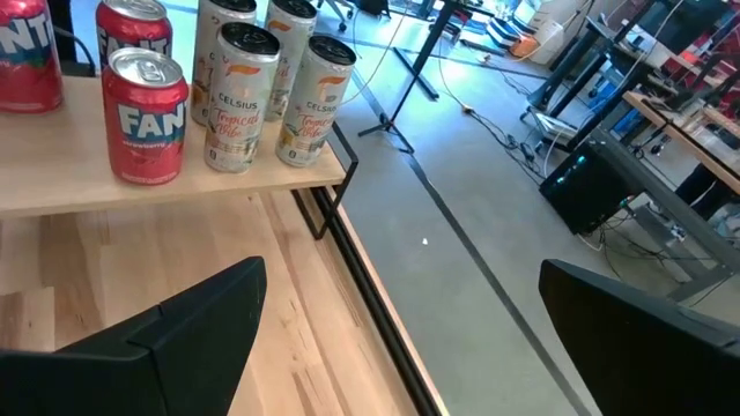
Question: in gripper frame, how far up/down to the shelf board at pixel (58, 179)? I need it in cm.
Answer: down: 4.1

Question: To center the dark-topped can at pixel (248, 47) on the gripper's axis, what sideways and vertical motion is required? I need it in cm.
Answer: left: 12.7 and up: 7.4

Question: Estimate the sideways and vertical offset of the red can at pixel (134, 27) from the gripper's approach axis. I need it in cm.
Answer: left: 24.4 and up: 9.4

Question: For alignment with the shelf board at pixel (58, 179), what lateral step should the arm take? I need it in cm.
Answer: left: 30.9

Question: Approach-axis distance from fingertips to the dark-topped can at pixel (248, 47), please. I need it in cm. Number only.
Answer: 26.9

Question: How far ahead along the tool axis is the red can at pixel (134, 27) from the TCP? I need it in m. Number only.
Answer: 0.298

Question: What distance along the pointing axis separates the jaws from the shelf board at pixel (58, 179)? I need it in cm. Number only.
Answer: 23.8

